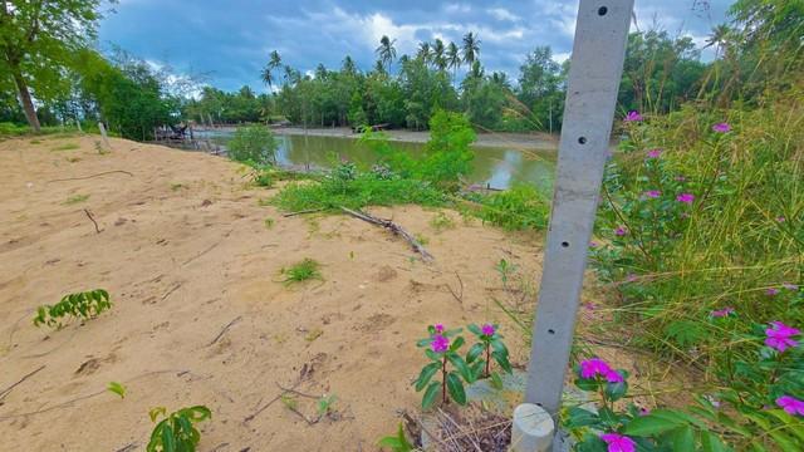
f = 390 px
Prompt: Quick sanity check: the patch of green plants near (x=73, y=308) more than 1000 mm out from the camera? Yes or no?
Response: Yes.

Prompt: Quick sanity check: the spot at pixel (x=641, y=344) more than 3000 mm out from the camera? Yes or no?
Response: No.

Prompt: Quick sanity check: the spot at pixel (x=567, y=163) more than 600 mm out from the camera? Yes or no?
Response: Yes.

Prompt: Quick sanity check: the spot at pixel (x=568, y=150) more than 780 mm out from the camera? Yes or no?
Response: Yes.

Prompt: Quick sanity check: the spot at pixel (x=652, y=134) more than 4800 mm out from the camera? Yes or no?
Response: No.

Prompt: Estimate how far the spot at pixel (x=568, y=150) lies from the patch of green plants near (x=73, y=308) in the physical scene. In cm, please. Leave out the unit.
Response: 265.3

